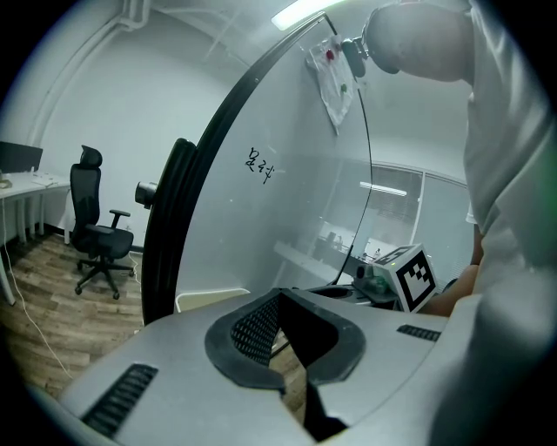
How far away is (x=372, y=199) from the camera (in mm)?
1555

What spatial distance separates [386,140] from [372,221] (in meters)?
1.287

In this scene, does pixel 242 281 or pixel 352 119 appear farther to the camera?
pixel 352 119

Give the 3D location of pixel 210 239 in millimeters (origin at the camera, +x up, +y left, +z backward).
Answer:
(-19, 82, -146)

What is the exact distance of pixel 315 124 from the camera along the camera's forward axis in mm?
218

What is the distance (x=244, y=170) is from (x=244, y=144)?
0.031m

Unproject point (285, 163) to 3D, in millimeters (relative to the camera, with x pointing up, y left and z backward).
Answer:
(96, -11, -197)

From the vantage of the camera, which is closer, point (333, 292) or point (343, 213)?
point (333, 292)

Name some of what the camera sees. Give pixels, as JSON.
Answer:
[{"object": "office chair", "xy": [96, 230]}]

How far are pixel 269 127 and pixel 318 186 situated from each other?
0.179 m

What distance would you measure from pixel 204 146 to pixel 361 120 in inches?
25.02

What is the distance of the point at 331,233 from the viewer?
0.475 m

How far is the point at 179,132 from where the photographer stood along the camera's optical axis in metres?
0.303

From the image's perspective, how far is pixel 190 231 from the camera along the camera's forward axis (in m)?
0.126

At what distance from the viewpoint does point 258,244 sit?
21.0 cm

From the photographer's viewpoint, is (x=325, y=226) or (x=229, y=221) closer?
(x=229, y=221)

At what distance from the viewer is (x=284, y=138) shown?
0.583 ft

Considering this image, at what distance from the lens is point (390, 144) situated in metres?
1.416
